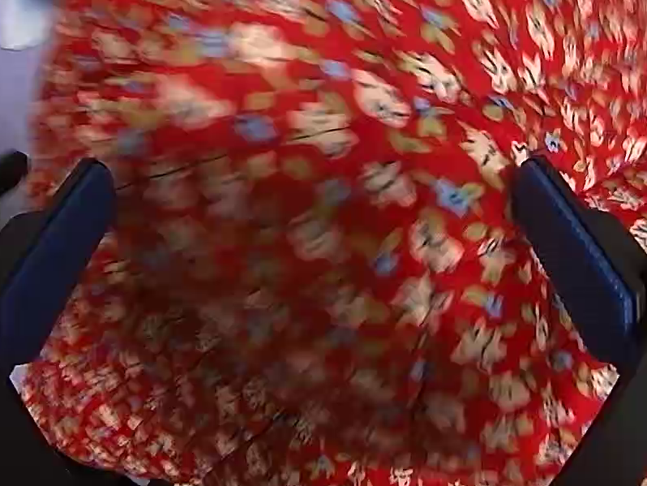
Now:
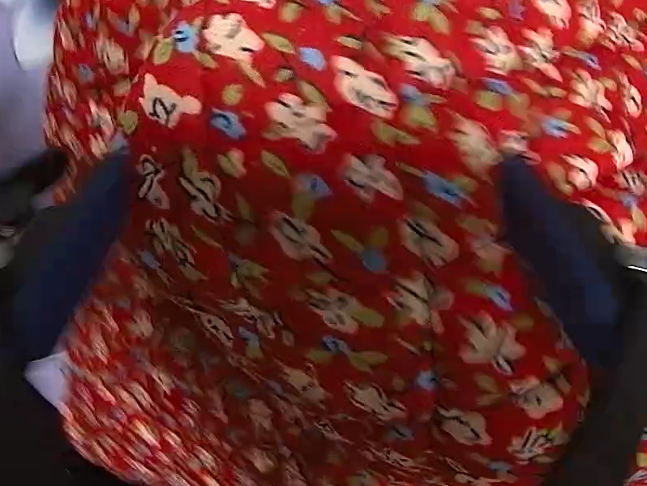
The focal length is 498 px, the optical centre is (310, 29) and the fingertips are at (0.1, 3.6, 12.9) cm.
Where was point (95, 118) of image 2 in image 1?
[90, 112]
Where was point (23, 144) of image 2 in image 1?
[2, 127]
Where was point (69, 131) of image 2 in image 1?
[61, 119]
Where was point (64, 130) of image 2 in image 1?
[55, 118]
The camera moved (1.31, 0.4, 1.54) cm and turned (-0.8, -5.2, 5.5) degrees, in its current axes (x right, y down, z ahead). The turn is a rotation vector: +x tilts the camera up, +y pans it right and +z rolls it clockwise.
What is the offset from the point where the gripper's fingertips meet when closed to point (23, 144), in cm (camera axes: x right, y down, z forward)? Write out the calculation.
Same point in image 1: (2, 127)
Lens distortion: too large to triangulate
Depth ~ 22.8 cm
Right of the camera ~ -15.2 cm
Down from the camera ~ 6.1 cm
From the fingertips = (right, down, depth) - fingertips = (-15.2, 6.1, 22.8) - (0.1, 3.6, 12.9) = (-15.3, 2.5, 9.9) cm
Is that point where the fingertips would close? no
